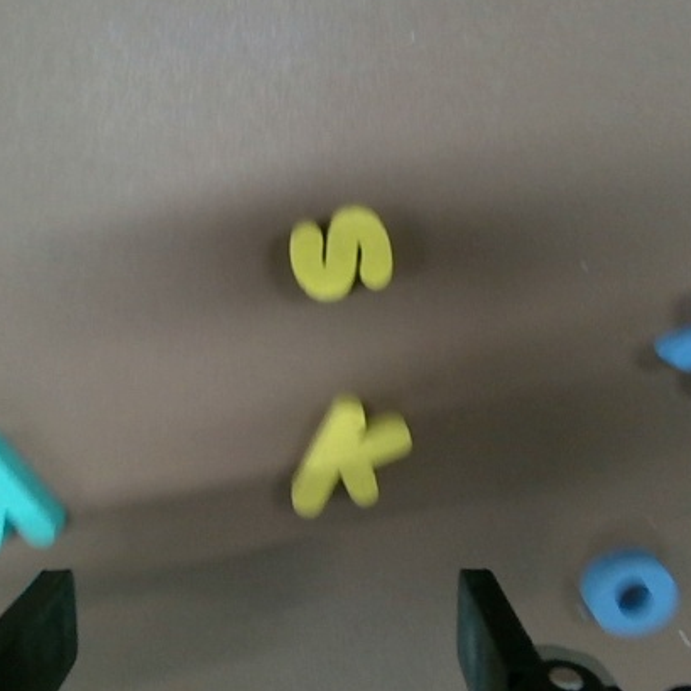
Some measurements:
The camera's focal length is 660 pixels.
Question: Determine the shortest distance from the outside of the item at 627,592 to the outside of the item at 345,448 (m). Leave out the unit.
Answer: 0.070

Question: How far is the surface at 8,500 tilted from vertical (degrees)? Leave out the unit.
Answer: 82

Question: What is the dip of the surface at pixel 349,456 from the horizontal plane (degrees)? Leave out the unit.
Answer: 6

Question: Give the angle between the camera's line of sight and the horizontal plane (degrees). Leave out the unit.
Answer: 73

